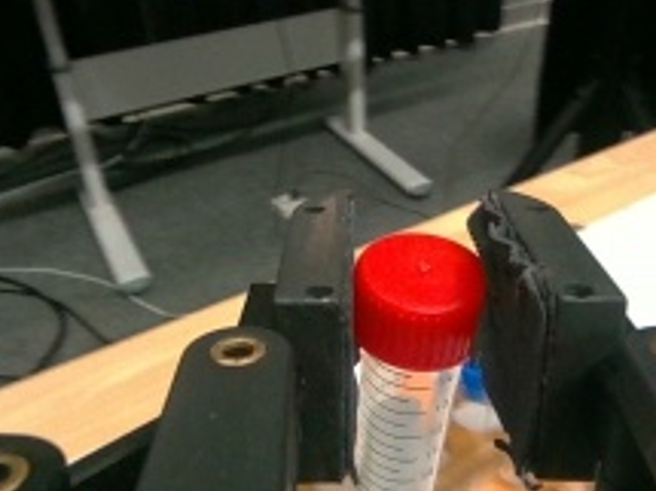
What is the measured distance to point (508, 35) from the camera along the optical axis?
2.691 meters

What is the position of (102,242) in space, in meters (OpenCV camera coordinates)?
(-0.519, -0.008, 1.556)

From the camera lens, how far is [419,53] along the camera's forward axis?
2.531 m

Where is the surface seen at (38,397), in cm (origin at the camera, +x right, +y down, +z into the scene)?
(-17.5, 9.2, 41.1)

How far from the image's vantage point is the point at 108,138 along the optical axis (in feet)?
6.594

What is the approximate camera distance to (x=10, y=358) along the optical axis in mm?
1313

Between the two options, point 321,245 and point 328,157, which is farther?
point 328,157

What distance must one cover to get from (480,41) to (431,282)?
109.11 inches

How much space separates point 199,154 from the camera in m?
1.971

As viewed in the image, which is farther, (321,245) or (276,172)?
(276,172)

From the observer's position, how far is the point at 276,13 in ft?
6.788

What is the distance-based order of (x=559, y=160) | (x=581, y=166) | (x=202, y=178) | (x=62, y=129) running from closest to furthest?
(x=581, y=166) → (x=559, y=160) → (x=202, y=178) → (x=62, y=129)

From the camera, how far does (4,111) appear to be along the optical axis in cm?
194.9

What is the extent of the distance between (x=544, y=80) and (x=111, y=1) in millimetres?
1164

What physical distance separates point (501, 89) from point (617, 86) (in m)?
0.747

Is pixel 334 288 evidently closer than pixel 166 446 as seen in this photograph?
No

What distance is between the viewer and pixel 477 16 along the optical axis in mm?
2546

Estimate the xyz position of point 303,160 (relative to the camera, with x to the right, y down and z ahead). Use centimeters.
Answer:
(-6.7, -24.4, 189.0)

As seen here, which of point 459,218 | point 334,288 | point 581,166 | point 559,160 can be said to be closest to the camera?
point 334,288

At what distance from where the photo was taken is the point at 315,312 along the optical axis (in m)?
0.076

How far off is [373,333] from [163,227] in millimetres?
1616

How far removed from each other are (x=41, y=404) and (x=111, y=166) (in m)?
1.564
